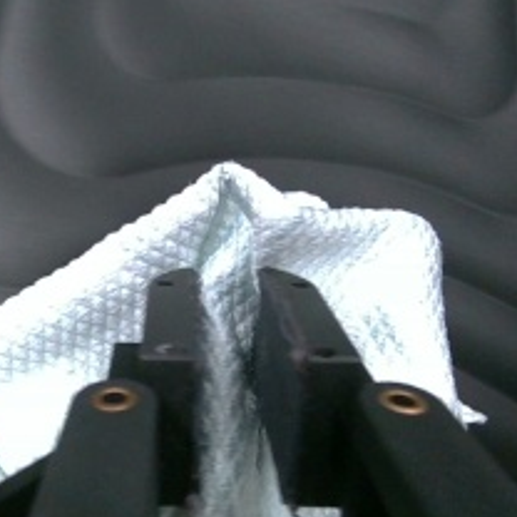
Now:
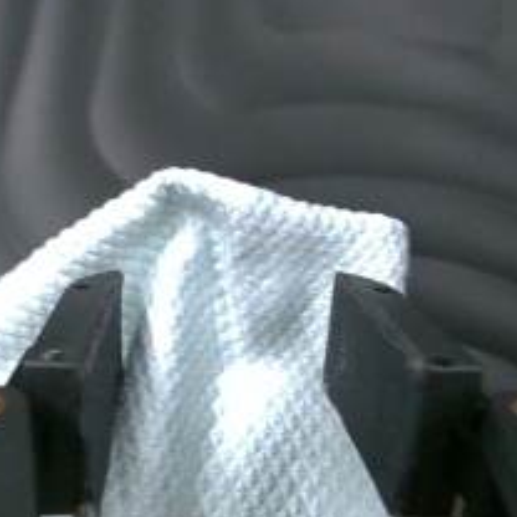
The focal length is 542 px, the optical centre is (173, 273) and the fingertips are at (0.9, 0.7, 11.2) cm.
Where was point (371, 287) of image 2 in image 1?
[290, 282]
